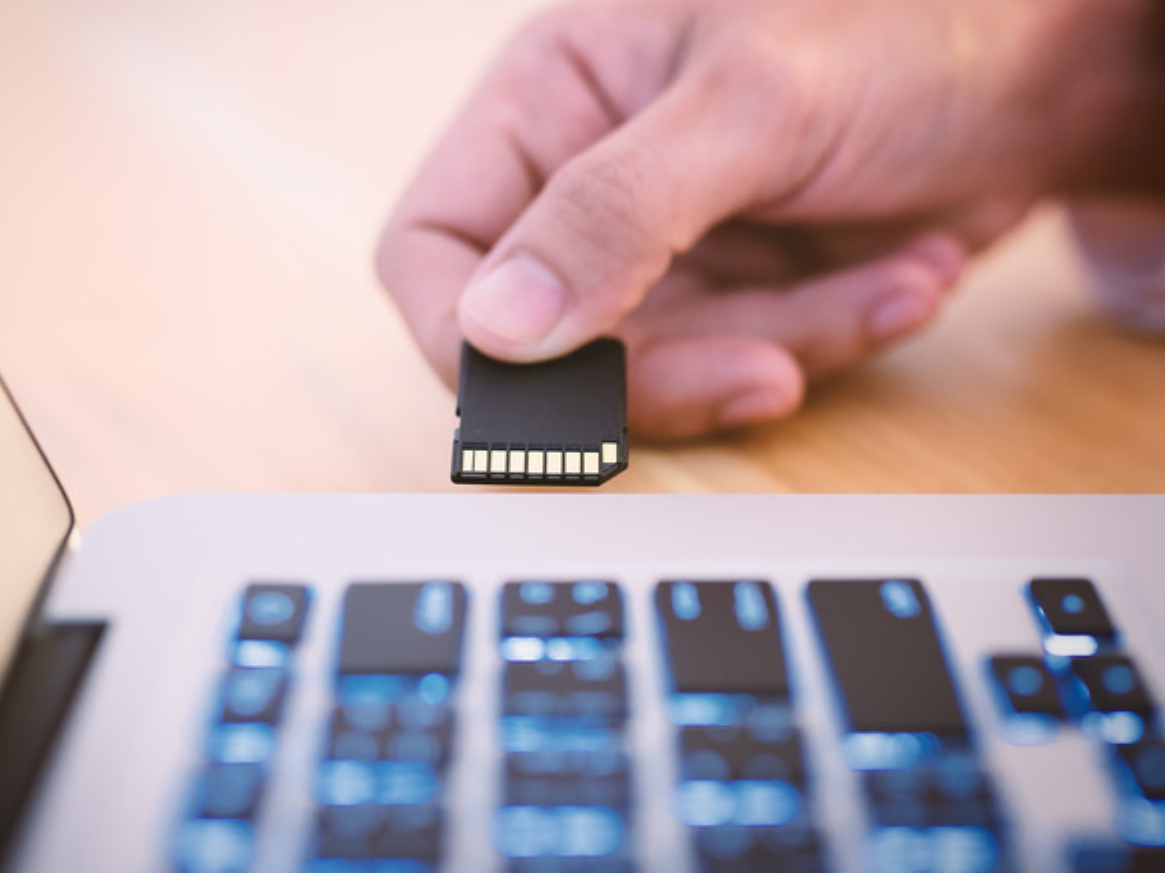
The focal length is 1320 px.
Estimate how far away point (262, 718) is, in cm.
16.8
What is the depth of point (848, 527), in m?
0.197
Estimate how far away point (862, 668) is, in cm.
17.1
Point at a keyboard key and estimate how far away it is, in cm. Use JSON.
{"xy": [886, 658], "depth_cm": 17.3}
